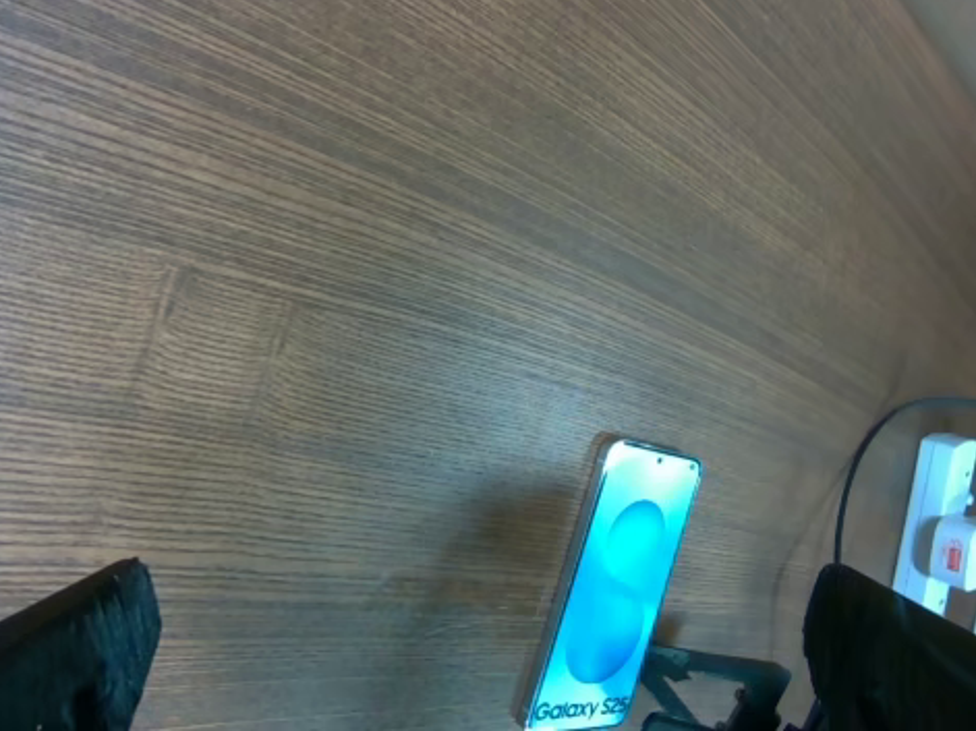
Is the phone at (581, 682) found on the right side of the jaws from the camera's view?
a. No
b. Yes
b.
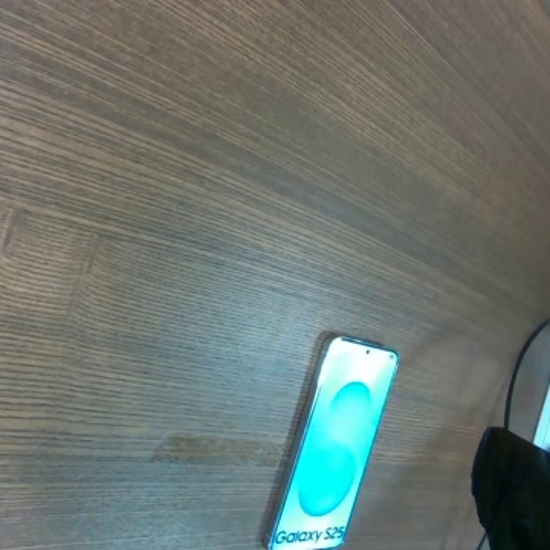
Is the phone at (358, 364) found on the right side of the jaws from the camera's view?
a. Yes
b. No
a.
